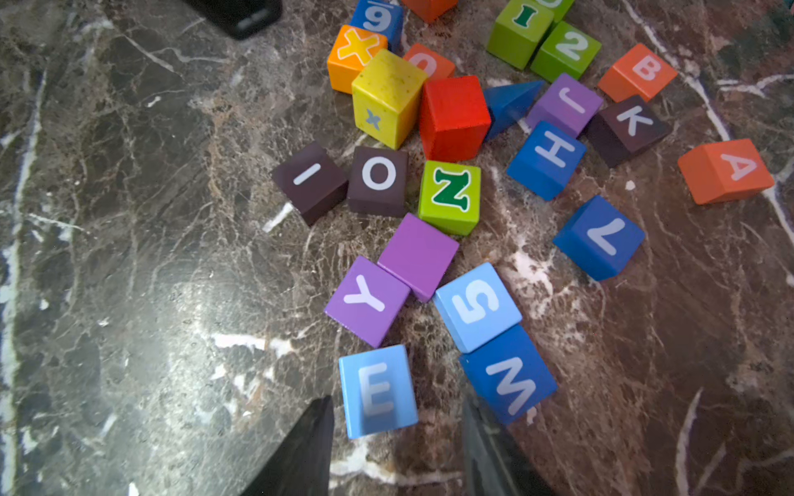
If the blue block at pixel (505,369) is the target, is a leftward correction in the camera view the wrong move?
yes
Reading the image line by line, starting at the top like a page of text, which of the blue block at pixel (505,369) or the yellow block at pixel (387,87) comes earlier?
the yellow block
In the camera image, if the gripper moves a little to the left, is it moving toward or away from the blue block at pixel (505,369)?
away from
